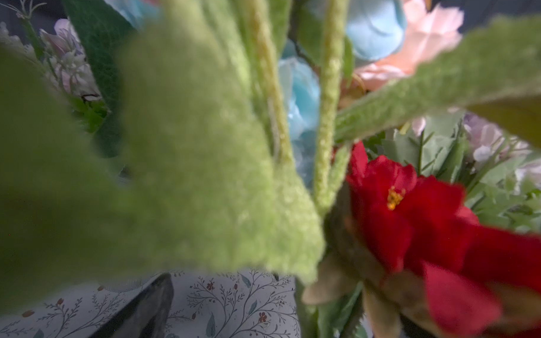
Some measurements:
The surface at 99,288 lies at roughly 29.7 cm from the camera.
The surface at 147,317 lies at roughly 7.6 cm from the camera.
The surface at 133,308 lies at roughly 7.1 cm from the camera.
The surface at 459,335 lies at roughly 6.5 cm from the camera.
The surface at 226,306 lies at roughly 34.4 cm from the camera.
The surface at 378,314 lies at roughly 8.1 cm from the camera.
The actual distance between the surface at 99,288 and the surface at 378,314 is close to 38.4 cm.
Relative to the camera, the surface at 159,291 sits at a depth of 8.4 cm.
